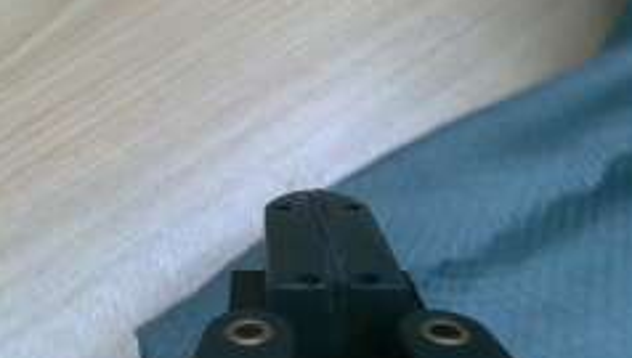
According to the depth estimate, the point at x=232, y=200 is 13cm from the camera.
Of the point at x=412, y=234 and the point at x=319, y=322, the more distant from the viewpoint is the point at x=412, y=234.
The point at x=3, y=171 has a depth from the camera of 13cm.
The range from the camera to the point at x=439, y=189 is 12cm.
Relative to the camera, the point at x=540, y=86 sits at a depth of 14cm.
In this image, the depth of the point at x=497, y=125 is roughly 13cm.
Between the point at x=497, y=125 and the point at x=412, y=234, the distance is 3cm.
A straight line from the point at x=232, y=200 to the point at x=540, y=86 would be 7cm long.
